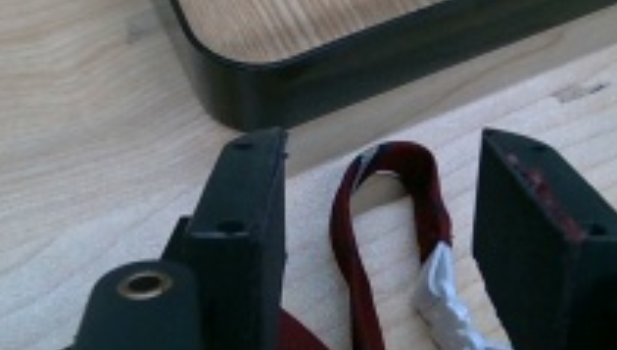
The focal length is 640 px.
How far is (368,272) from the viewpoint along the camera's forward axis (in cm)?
15.5

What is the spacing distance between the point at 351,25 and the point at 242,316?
0.121 meters

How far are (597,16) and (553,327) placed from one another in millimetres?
153

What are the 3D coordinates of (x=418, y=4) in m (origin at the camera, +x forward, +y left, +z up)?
(0.186, -0.033, 0.050)

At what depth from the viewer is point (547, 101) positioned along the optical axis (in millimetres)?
182

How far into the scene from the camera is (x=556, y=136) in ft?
0.578

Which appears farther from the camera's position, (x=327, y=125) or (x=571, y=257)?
(x=327, y=125)

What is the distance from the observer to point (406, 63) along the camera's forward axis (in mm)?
171

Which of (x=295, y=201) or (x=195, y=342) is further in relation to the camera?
(x=295, y=201)

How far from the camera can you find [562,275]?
7.4 centimetres

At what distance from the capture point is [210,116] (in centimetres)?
17.4

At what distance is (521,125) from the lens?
0.583 feet

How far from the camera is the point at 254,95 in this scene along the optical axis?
15.4 centimetres

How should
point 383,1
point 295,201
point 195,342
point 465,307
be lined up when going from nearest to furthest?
1. point 195,342
2. point 465,307
3. point 295,201
4. point 383,1

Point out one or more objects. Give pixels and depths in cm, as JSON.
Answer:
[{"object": "black tray", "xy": [462, 39], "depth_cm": 17.4}, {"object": "white plastic clip", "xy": [453, 330], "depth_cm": 14.2}]

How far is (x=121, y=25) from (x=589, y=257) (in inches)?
6.04

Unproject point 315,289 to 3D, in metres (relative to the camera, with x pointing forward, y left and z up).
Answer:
(0.153, -0.002, -0.027)

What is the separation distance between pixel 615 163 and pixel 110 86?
14.1 cm
